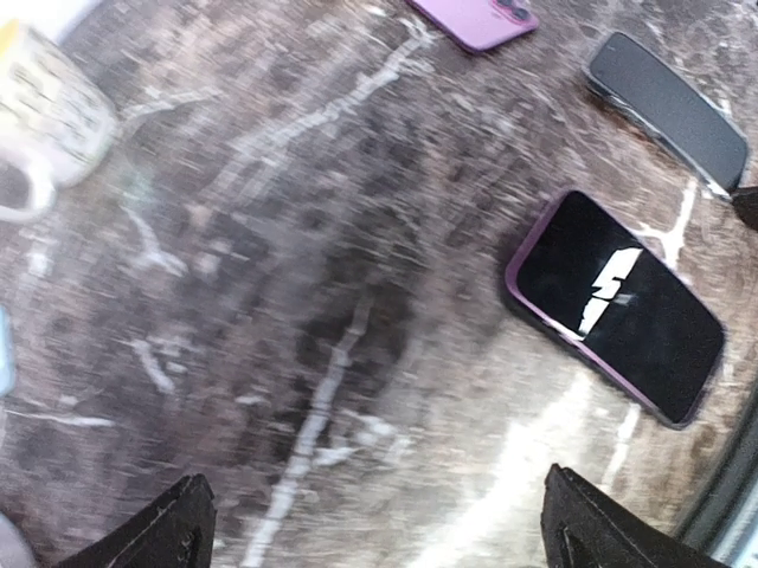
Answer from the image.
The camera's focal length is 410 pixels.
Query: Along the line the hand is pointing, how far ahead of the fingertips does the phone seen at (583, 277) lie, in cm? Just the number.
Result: 11.5
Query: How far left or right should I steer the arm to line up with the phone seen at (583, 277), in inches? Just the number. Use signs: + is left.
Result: -4.3
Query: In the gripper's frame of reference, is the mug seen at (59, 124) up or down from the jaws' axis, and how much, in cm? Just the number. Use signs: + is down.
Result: -10.3
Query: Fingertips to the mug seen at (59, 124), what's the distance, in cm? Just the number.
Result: 28.6
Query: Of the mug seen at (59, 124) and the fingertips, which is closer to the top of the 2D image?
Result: the mug seen at (59, 124)
